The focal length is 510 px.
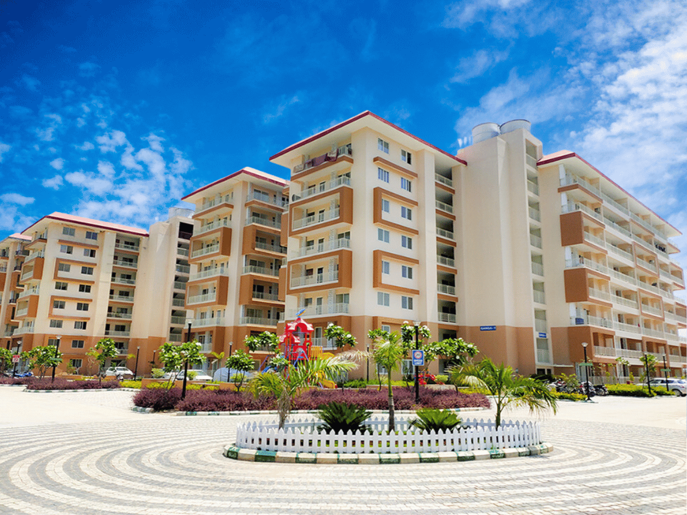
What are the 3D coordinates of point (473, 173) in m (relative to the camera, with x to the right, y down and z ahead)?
(13.62, -8.79, 53.19)

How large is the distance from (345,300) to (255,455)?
34.3 meters

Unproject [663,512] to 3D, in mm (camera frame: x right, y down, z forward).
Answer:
(4747, 3783, 7539)

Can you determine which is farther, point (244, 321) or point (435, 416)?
point (244, 321)

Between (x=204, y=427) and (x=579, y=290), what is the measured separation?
41.9 m

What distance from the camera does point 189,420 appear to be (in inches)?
802

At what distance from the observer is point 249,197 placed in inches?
2340

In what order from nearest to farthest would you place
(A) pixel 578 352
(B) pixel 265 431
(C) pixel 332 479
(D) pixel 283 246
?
(C) pixel 332 479 < (B) pixel 265 431 < (A) pixel 578 352 < (D) pixel 283 246

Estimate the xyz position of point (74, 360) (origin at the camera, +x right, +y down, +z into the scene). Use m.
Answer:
(-35.29, 13.55, 66.56)

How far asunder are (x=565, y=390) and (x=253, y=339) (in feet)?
79.8

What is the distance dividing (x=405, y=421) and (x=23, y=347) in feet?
219

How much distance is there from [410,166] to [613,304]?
27203 mm

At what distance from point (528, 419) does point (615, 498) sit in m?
14.3

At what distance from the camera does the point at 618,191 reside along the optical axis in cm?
6253

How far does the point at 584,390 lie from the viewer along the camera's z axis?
39344 mm

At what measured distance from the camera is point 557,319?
50438mm

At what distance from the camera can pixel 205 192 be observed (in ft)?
211

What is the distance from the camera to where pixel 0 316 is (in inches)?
3049

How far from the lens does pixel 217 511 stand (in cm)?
735

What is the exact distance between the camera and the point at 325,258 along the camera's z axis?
46531 millimetres

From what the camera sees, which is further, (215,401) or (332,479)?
(215,401)

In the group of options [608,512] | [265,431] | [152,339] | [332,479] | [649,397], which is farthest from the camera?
[152,339]

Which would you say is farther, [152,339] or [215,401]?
[152,339]
